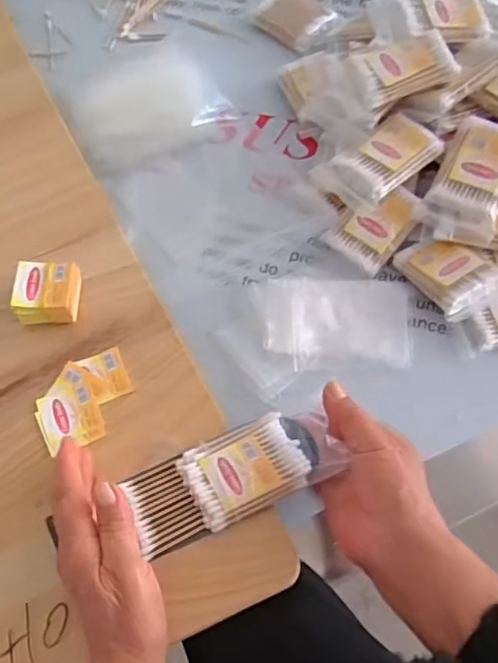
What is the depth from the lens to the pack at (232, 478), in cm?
42.0
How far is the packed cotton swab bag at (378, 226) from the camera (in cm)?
51.1
